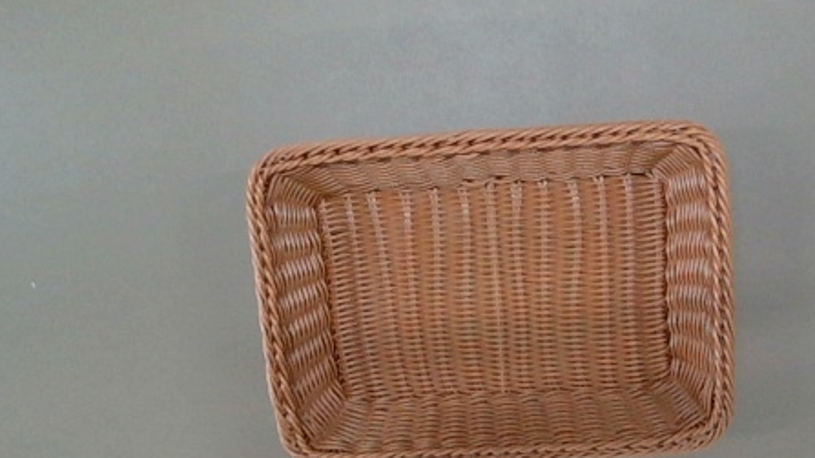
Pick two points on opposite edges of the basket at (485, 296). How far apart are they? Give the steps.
True span ≈ 34.0 cm
Edges: (261, 311), (729, 283)
Apparent span = √((729 - 261)² + (311 - 283)²) = 469 px
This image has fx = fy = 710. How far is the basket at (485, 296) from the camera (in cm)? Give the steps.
Depth = focal length · true span / apparent span = 710 · 34.0 / 469 = 51.5 cm
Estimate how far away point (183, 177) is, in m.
0.561
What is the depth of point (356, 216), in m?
0.564
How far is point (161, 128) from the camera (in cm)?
55.5
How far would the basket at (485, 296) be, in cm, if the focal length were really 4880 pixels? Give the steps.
Depth = focal length · true span / apparent span = 4880 · 34.0 / 469 = 353.8 cm
